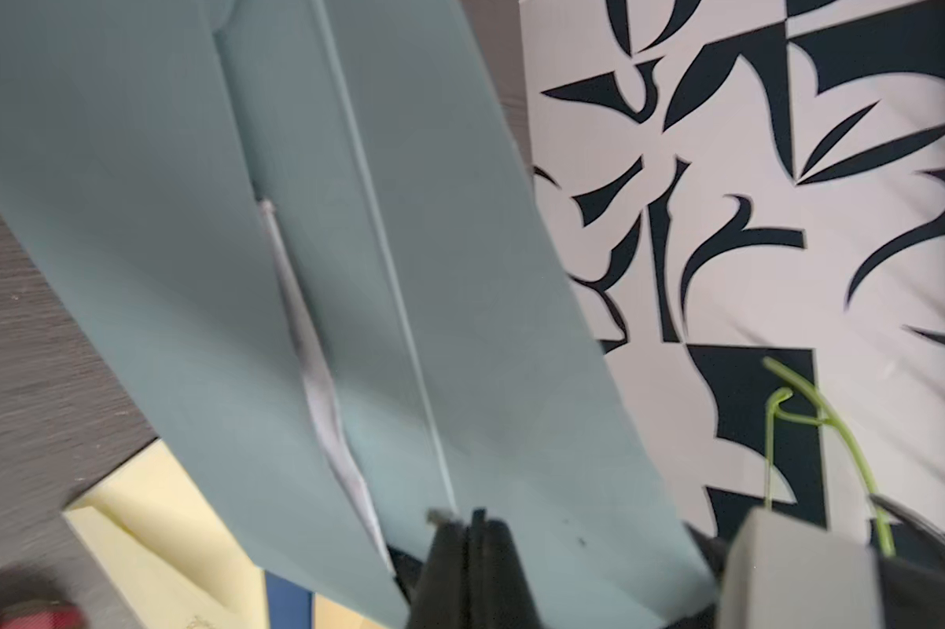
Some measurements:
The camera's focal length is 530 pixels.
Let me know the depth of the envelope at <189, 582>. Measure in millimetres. 315
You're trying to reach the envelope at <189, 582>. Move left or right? left
